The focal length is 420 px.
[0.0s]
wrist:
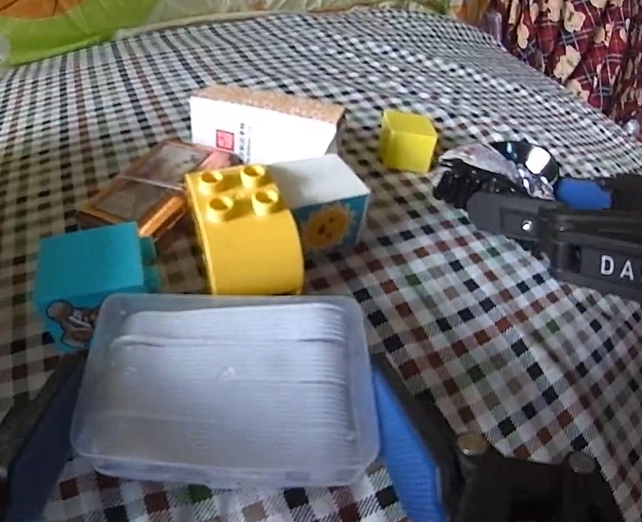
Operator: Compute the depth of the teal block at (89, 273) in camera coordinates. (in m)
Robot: The camera sees the teal block at (89, 273) at a depth of 0.122 meters.
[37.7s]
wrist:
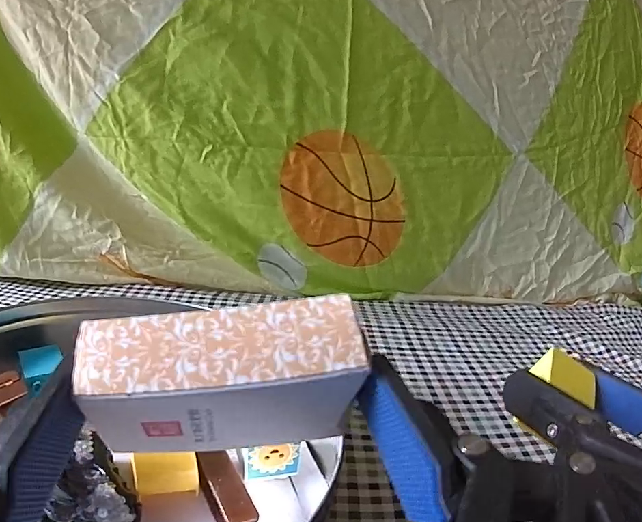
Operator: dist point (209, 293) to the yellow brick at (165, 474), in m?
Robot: Measured point to point, point (209, 293) and the yellow brick at (165, 474) are 0.340 meters apart.
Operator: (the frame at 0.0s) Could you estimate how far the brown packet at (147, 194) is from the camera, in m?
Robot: The brown packet at (147, 194) sits 0.174 meters from the camera.
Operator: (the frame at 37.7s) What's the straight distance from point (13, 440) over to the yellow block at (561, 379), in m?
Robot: The yellow block at (561, 379) lies at a distance from point (13, 440) of about 0.187 meters.
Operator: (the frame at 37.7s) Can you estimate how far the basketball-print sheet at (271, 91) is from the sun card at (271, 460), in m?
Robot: The distance from the sun card at (271, 460) to the basketball-print sheet at (271, 91) is 0.373 meters.
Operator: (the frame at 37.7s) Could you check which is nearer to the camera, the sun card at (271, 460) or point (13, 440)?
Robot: Between point (13, 440) and the sun card at (271, 460), the nearer to the camera turns out to be point (13, 440).
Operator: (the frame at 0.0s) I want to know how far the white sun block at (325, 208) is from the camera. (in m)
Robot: Seen from the camera, the white sun block at (325, 208) lies at a depth of 0.165 meters.
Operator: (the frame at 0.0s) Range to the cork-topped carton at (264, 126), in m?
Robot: The cork-topped carton at (264, 126) is at a depth of 0.195 meters.
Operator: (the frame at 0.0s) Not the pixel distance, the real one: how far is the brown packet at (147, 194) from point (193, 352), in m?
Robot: The real-world distance between the brown packet at (147, 194) and point (193, 352) is approximately 0.098 meters.
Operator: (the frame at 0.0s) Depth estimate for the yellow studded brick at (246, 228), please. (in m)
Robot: Along the camera's viewing axis, the yellow studded brick at (246, 228) is 0.136 meters out.
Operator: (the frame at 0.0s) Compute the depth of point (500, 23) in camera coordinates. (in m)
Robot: Point (500, 23) appears at a camera distance of 0.651 meters.
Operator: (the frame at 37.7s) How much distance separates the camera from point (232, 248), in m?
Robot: The distance from the camera to point (232, 248) is 0.502 meters.
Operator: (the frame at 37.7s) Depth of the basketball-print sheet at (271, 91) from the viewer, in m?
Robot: The depth of the basketball-print sheet at (271, 91) is 0.435 meters.
